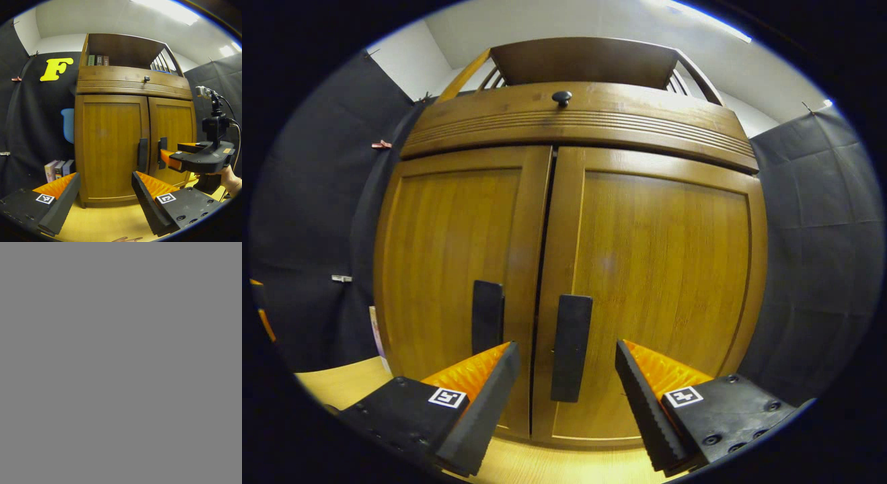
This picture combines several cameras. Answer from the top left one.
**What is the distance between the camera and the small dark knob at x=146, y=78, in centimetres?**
about 42.8 centimetres

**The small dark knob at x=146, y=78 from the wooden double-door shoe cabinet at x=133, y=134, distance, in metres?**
about 0.276 metres

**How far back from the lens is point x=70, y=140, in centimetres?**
about 74.0 centimetres

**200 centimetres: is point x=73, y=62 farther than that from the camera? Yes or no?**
no

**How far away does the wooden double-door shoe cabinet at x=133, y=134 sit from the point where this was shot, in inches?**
about 16.1 inches

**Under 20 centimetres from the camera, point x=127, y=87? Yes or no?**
no

